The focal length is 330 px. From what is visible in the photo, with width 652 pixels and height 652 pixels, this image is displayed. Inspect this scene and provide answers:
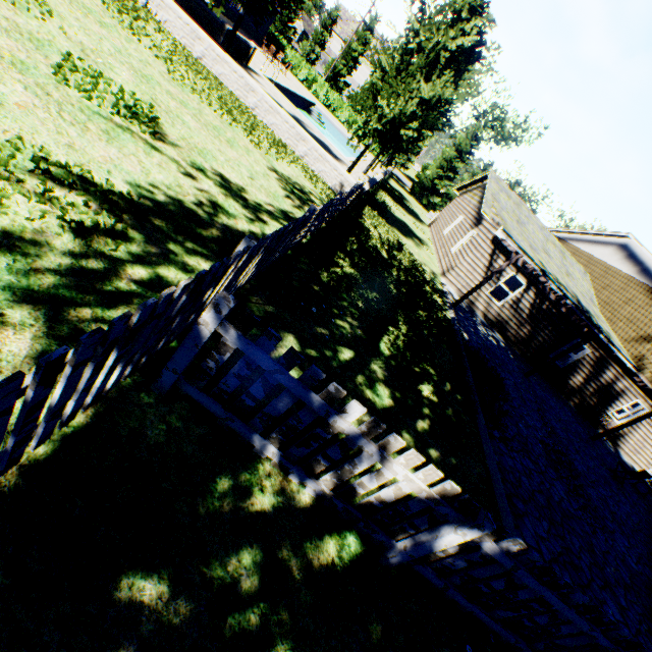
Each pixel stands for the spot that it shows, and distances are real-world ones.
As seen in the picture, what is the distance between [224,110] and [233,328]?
10.6 metres

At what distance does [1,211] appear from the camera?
10.2 ft

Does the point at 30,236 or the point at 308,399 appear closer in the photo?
the point at 308,399

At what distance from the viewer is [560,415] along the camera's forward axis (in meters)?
14.5

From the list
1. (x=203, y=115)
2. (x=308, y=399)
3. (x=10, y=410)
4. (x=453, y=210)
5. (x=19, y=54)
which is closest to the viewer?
(x=10, y=410)

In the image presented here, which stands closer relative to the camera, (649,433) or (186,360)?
(186,360)

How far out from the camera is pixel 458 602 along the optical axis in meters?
3.51

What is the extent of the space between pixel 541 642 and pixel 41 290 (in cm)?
622

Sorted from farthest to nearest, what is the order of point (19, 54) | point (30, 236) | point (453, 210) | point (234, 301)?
point (453, 210)
point (19, 54)
point (30, 236)
point (234, 301)

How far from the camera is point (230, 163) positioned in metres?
7.80

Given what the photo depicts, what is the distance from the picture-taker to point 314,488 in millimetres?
3186

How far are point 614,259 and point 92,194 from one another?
29838 millimetres

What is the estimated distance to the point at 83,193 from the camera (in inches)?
154

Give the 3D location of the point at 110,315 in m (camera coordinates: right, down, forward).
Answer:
(-2.11, -0.10, 3.19)

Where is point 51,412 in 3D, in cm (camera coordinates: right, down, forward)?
(-157, 49, 187)

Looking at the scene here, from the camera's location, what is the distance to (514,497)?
6414 millimetres

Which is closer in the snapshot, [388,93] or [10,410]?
[10,410]

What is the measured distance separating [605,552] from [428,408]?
603 centimetres

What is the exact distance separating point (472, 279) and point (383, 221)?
536cm

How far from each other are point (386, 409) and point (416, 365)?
2101 millimetres

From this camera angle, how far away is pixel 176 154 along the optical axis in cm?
627

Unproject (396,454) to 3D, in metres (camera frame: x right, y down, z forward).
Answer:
(1.04, 1.89, 4.79)

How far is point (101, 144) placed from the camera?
16.0ft
